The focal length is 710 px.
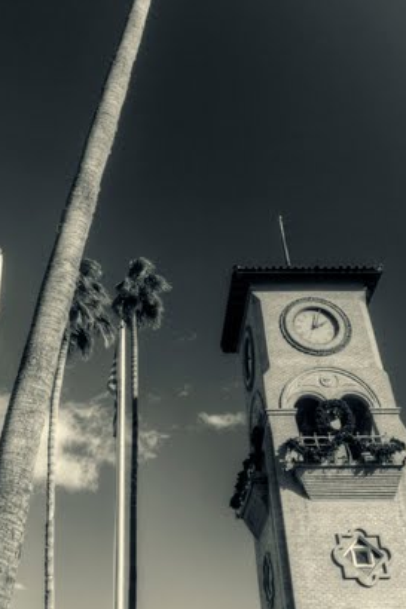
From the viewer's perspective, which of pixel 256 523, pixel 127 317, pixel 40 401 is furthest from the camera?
pixel 127 317

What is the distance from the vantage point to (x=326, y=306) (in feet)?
88.3

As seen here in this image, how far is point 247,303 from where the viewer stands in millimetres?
28175

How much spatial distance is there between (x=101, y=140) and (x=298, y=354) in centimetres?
1713

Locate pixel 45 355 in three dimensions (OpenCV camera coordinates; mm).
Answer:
(-1737, 551, 7622)

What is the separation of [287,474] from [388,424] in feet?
12.6

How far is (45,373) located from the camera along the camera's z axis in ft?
24.8

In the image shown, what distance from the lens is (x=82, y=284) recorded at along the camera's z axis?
2960 cm

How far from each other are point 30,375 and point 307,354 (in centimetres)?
1914

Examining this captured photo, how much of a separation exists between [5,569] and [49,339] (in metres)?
2.46

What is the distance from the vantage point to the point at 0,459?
271 inches

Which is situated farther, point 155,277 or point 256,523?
point 155,277

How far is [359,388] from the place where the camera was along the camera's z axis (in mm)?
24733

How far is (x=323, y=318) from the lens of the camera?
26.8 m

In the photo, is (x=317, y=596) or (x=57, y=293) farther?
(x=317, y=596)

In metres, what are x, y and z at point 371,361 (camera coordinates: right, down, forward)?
(5.67, 1.90, 25.50)

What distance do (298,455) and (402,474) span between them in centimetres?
324

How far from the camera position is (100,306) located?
29712 mm

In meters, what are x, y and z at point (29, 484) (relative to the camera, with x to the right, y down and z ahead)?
(-1.72, 1.76, 6.90)

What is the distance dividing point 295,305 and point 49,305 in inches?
772

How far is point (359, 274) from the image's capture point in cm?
2752

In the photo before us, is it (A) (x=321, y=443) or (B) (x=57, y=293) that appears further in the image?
(A) (x=321, y=443)

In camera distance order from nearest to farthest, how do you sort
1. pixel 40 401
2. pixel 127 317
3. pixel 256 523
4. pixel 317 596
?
pixel 40 401
pixel 317 596
pixel 256 523
pixel 127 317
